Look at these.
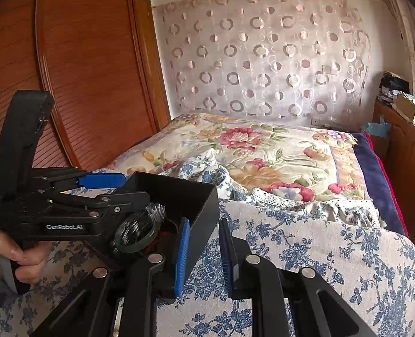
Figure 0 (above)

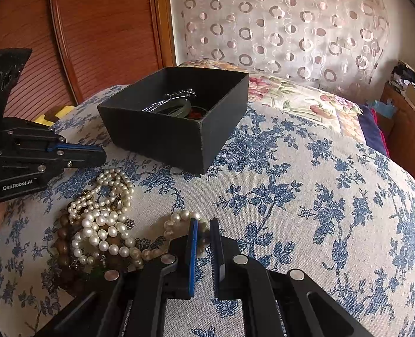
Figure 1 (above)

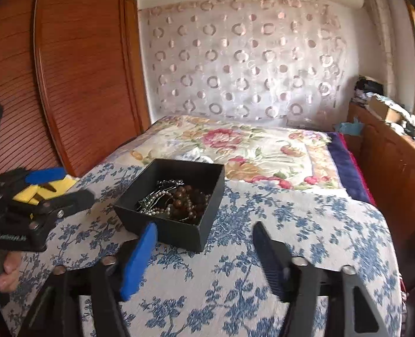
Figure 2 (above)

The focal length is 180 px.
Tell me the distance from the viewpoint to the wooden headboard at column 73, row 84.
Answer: Somewhere near 28.1 inches.
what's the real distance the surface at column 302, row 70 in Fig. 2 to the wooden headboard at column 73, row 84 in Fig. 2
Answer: About 79.6 inches, straight-line.
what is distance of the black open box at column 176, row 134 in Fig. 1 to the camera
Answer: That's 5.5 inches.
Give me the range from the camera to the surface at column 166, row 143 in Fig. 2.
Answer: 44.6 inches, roughly.
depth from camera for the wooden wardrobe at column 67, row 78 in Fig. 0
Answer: It's roughly 24.9 inches from the lens.
